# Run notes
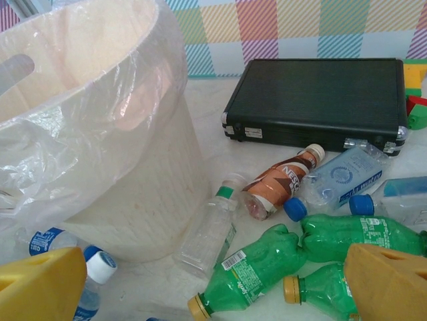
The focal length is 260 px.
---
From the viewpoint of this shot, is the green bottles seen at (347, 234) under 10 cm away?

no

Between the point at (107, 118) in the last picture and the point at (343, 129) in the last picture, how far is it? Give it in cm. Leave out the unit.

35.7

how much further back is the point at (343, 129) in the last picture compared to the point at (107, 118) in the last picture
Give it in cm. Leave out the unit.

21.1

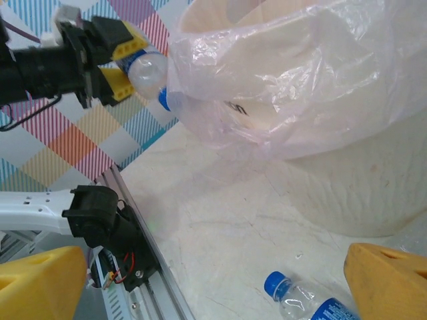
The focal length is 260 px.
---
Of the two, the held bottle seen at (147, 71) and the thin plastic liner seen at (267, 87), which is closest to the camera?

thin plastic liner

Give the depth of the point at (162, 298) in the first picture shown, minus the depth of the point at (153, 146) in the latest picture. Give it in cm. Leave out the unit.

-35.7

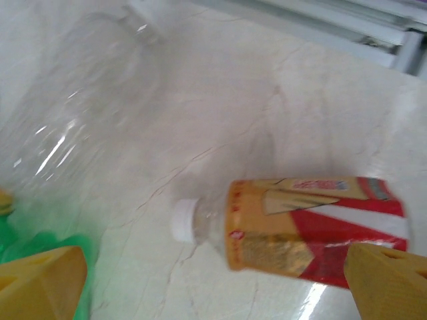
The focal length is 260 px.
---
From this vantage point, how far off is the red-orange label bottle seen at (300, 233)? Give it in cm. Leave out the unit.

13.3

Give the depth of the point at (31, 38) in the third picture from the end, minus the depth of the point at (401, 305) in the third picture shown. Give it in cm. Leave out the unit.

28.3

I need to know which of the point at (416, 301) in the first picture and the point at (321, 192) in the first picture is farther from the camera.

point at (321, 192) in the first picture

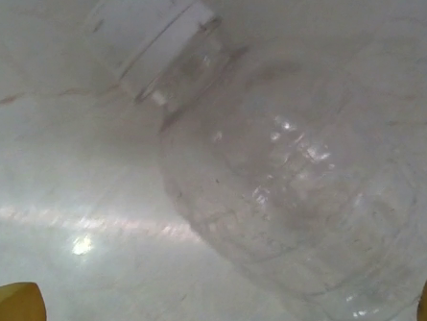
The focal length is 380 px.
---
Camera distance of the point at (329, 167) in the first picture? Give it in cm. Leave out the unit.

37.8

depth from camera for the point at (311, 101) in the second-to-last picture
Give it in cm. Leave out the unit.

19.0

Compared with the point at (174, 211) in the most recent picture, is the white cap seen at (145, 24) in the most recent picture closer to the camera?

yes

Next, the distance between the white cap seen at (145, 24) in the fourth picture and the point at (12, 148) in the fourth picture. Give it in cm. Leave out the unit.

6.7

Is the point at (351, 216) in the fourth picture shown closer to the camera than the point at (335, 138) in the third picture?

yes

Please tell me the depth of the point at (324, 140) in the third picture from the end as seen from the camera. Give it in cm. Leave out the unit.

15.8

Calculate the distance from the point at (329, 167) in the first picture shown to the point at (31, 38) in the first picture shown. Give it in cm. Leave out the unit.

45.0

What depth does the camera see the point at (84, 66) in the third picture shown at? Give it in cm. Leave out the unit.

21.9

